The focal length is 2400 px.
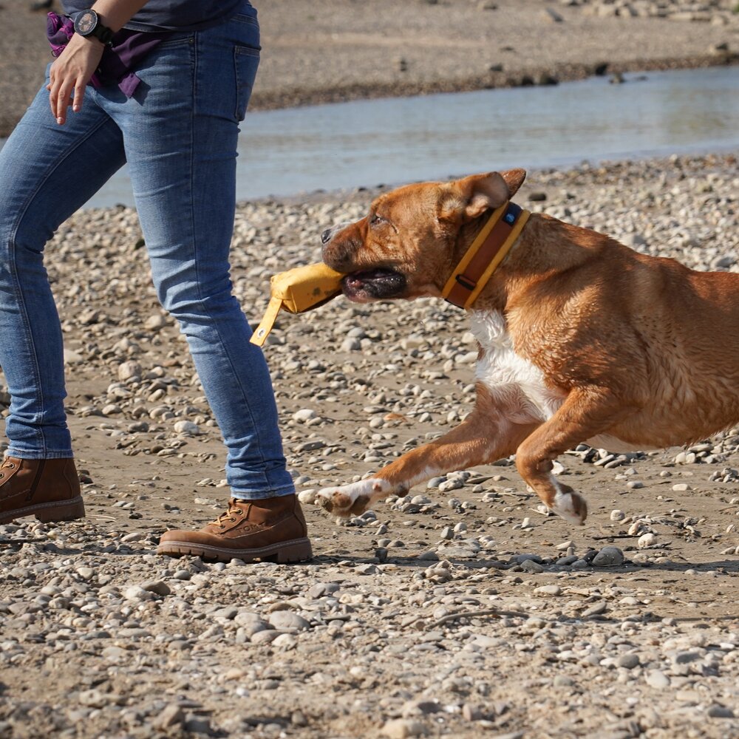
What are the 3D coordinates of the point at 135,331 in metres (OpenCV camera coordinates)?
(-1.85, -0.30, 18.95)

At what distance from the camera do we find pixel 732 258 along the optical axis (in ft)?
65.9

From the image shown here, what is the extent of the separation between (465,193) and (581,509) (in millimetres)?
1382

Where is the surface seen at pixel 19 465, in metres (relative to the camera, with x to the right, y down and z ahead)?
(-1.40, 0.39, 9.64)

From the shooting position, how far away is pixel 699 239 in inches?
880

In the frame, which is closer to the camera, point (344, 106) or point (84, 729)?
point (84, 729)

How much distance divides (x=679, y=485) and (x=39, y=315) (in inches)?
144

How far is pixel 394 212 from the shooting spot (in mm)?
10273

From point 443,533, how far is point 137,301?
11.0m

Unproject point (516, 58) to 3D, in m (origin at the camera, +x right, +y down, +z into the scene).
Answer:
(4.82, -10.21, 78.94)

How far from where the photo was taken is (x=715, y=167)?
3584cm

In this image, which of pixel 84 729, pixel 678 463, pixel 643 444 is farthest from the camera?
pixel 678 463

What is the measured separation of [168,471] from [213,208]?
4258 mm

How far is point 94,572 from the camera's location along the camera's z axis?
8.76 m

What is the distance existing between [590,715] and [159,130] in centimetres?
296

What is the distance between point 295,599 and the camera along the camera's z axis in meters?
8.27

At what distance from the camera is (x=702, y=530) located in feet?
34.3

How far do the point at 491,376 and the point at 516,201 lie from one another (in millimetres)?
20370

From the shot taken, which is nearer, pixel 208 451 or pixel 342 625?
pixel 342 625

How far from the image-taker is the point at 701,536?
33.9 feet

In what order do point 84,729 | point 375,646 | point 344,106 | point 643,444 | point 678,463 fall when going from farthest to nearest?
point 344,106 > point 678,463 > point 643,444 > point 375,646 > point 84,729

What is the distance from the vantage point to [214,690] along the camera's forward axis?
6.65 m

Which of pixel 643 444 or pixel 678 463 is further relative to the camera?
pixel 678 463
